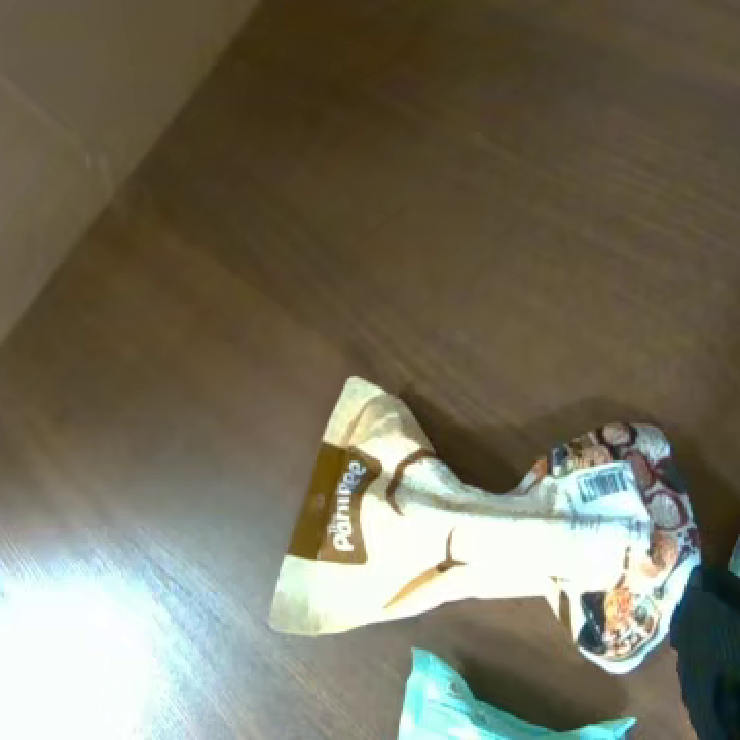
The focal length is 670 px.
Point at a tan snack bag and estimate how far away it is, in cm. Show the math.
Location: (412, 543)
Edge pixels: (305, 502), (692, 566)
Apparent size = √((692 - 305)² + (566 - 502)²) = 392 px
Actual size ≈ 20.6 cm
Depth = focal length × actual size / apparent size = 670 × 20.6 / 392 = 35.2 cm
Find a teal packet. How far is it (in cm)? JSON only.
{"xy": [434, 708], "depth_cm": 33.9}
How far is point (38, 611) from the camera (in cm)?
48.2
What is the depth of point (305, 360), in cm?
46.1
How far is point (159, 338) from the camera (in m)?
0.514
